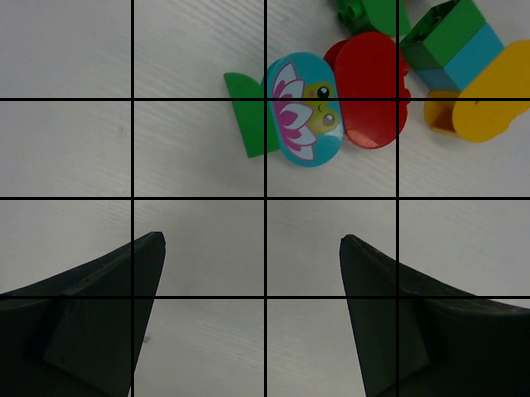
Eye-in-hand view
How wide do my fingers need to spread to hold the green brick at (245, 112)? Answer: approximately 1.8 centimeters
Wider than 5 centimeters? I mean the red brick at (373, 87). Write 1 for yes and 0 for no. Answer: 0
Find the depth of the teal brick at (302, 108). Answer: approximately 17.6 centimeters
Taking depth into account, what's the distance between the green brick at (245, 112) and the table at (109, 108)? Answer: approximately 8.7 centimeters
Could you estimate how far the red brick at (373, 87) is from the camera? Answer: approximately 17.5 centimeters
